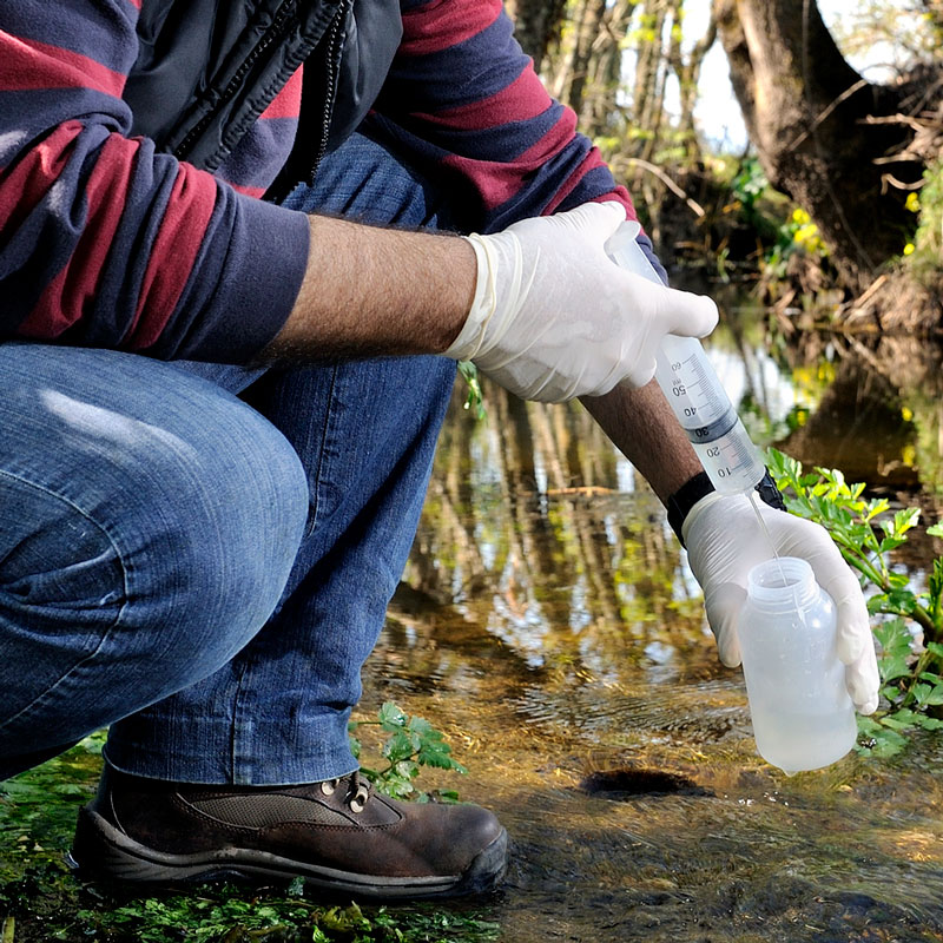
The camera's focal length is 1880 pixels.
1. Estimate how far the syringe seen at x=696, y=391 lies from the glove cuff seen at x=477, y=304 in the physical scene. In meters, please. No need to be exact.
0.2
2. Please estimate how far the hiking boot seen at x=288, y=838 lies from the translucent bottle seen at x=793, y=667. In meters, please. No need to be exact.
0.4
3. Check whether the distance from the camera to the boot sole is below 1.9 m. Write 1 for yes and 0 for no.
1
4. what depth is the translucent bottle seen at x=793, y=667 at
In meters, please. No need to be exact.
1.3
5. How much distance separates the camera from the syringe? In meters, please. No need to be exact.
1.3
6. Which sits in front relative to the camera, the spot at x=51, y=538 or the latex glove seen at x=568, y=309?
spot at x=51, y=538
